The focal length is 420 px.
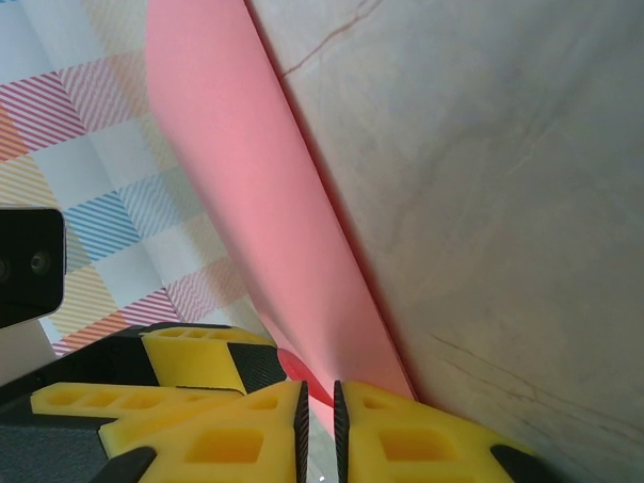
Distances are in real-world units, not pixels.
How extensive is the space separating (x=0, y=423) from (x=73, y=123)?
0.549 meters

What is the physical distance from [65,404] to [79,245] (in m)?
0.549

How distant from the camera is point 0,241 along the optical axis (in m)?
0.141

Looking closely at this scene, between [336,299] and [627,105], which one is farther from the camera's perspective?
[336,299]

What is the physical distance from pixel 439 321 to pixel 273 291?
2.64 inches

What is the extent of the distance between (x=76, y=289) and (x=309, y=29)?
0.661 meters

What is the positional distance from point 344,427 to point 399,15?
6.3 centimetres

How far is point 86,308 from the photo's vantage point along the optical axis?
0.618 metres

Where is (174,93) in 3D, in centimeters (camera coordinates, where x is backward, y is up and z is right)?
(-12.6, 4.5, -4.5)

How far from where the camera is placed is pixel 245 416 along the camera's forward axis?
71mm

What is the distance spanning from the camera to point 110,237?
0.609 meters

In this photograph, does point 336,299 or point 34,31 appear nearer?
point 336,299

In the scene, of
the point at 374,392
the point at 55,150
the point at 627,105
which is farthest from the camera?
the point at 55,150

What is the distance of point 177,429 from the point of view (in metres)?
0.067

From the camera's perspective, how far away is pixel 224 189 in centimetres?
12.5

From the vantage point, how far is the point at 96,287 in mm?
618

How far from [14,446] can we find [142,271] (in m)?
0.569

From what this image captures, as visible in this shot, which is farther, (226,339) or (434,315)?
(226,339)

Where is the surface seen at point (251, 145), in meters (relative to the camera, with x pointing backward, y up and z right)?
(-0.094, 0.022, -0.016)

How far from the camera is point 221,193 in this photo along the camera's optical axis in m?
0.130

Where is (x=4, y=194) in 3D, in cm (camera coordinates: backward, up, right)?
(-53.5, 6.1, -41.4)

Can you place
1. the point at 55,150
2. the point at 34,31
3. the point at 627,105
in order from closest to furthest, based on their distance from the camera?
the point at 627,105
the point at 34,31
the point at 55,150

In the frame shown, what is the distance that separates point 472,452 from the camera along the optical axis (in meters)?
0.060
